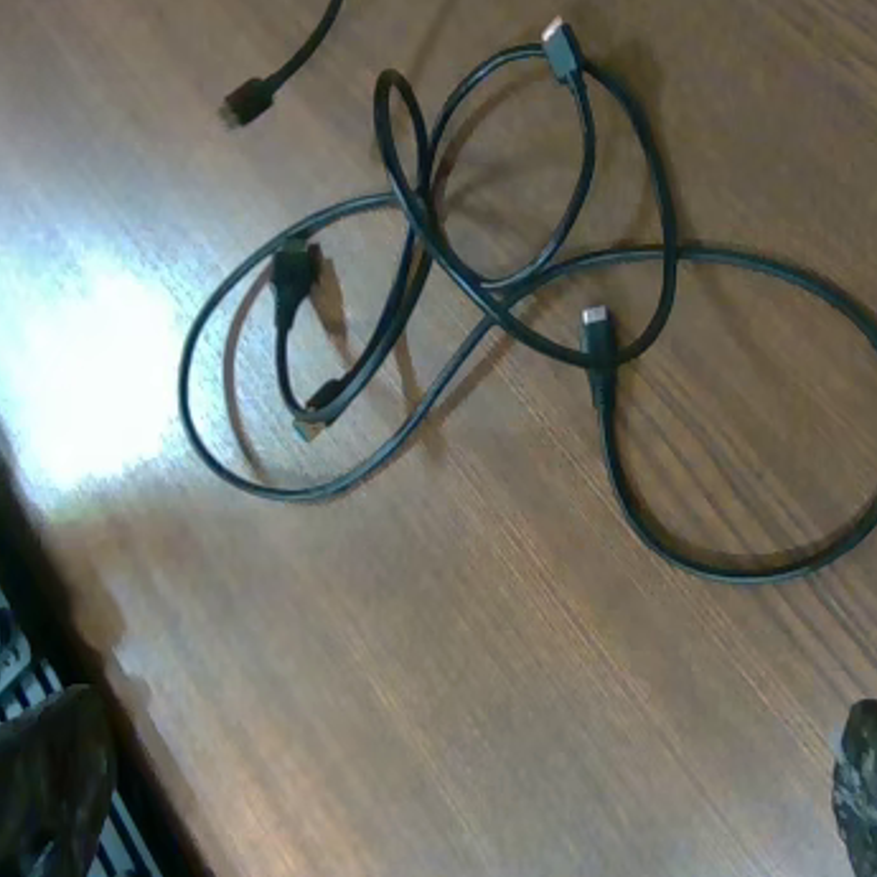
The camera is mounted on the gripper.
the small black plug located at (247, 102) left-right relation to gripper:
left
the smaller plug located at (293, 273) forward offset from the jaw tips along the tool axis (m):
0.353
wrist-cam vertical offset from the tool axis to the small black plug located at (247, 102) (m; count up as positive):
0.050
the small black plug located at (247, 102) forward distance from tips along the tool axis (m):
0.421
